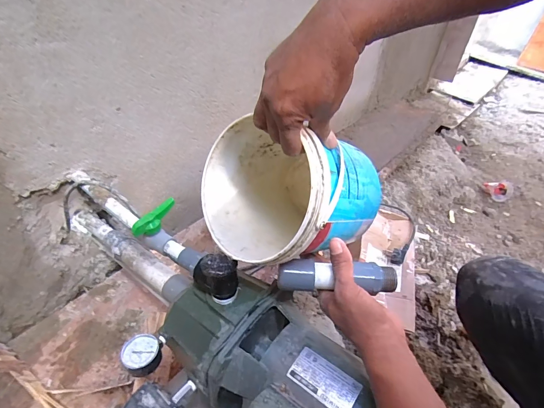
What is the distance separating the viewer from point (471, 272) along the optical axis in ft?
1.847

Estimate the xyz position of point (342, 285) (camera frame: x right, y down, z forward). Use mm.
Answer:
(79, 91, 356)

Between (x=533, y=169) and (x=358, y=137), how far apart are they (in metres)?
0.938

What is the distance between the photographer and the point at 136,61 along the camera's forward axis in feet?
1.988

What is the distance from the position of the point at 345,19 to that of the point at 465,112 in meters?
2.166

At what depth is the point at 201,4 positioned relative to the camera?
0.658 meters

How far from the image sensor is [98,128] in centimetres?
61.2

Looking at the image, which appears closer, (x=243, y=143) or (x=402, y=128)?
(x=243, y=143)

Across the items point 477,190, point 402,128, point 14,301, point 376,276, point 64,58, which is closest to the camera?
point 376,276

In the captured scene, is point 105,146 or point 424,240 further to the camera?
point 424,240

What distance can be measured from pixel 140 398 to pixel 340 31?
44.8 cm

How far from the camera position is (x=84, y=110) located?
0.579m

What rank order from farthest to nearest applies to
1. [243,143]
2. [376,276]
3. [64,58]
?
[64,58] > [243,143] > [376,276]

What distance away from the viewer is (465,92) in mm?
2250

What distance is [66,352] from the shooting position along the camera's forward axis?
2.113ft

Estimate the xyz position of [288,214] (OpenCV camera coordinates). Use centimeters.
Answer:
(2.6, 1.7, 51.0)

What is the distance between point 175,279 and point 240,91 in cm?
52.8

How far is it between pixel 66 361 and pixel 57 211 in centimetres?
29.9

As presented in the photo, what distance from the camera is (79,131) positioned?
589 mm

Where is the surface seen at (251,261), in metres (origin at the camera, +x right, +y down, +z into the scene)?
(-0.024, 0.066, 0.369)

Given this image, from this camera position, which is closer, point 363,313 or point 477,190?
point 363,313

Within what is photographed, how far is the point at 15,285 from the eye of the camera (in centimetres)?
62.1

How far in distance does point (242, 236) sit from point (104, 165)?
1.314 ft
